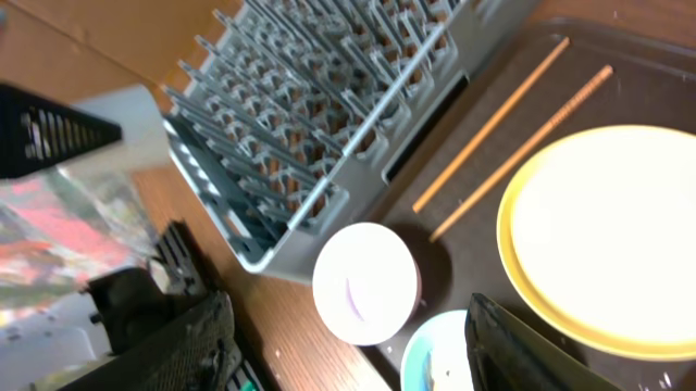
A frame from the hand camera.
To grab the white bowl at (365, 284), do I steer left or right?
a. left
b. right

b

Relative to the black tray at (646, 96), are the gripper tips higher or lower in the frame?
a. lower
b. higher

a

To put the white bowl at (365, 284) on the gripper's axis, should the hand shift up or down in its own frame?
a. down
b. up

a

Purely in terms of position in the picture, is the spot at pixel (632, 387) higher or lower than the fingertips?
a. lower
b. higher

a

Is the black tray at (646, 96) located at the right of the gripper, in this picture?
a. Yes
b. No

a

